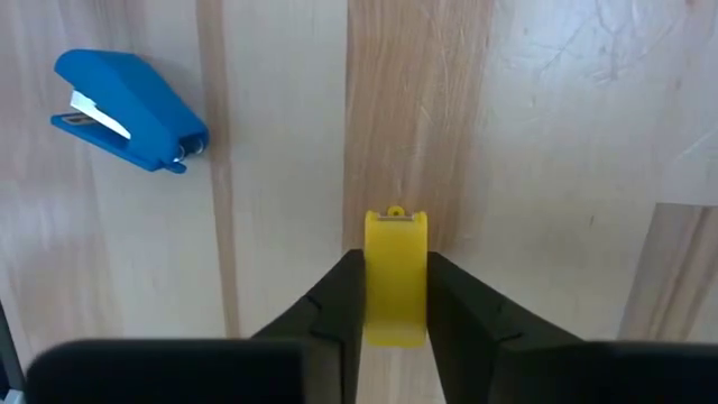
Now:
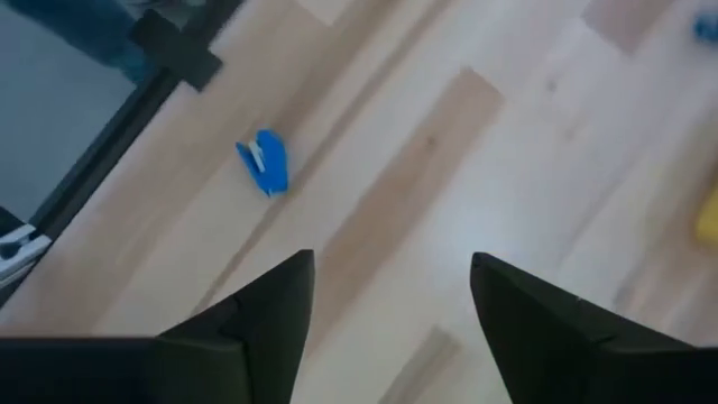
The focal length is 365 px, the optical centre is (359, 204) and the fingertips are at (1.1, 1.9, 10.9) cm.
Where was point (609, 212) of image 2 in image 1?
out of view
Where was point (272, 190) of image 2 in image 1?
[175, 153]
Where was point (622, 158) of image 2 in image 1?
out of view
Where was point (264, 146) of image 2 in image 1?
[90, 89]
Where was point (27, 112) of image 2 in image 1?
out of view
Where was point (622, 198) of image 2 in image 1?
out of view
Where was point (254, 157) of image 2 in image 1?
[97, 120]
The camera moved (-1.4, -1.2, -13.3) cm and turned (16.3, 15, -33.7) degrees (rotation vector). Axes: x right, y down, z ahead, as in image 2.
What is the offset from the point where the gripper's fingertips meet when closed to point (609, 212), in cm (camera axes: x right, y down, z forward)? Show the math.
Match in image 1: out of view, so can't triangulate
Estimated depth ~ 24.2 cm
Right of the camera ~ 16.8 cm
Down from the camera ~ 0.6 cm
Offset = (right, down, depth) - fingertips = (16.8, 0.6, 24.2) - (1.1, 1.9, 10.9) = (15.7, -1.3, 13.3) cm
Between the fingers? no
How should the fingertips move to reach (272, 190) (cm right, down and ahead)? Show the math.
Match in image 1: (175, 153)
Lens distortion: small
Corrected for the turn = (175, 153) rotated by (-16.3, -15, 33.7) degrees = (92, 117)
Shift in x = 92 - 272 = -180 px
Pixels from centre = 92 - 359 = -267 px
Depth = (focal length * move right - pixels from centre * move ahead) / shift = (365 * (-1.4) - (-267) * (-13.3)) / (-180) = (-511 - 3551.1) / (-180) = -4062.1 / (-180) = 22.6 cm
Right of the camera = (x - centre x) * depth / focal length = (272 - 359) * 22.6 / 365 = -5.4 cm
Down from the camera = (y - centre y) * depth / focal length = (190 - 204) * 22.6 / 365 = -0.9 cm
Offset = (right, down, depth) - fingertips = (-5.4, -0.9, 22.6) - (1.1, 1.9, 10.9) = (-6.5, -2.8, 11.7) cm
Between the fingers? no
